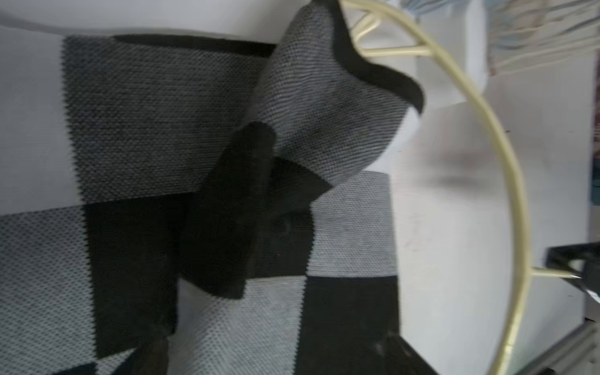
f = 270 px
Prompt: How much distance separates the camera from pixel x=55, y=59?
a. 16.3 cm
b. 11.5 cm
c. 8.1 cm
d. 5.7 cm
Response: b

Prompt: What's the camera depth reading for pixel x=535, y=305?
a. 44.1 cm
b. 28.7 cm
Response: a

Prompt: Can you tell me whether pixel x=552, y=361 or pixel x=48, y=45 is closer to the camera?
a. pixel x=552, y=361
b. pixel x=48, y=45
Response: b

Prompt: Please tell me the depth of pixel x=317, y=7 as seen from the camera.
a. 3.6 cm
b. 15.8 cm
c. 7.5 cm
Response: b

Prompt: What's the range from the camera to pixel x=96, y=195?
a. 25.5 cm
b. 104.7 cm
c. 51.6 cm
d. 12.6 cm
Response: d

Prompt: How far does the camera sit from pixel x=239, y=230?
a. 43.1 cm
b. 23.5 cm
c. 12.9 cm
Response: c

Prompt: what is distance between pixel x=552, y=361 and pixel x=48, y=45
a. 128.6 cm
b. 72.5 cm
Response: b

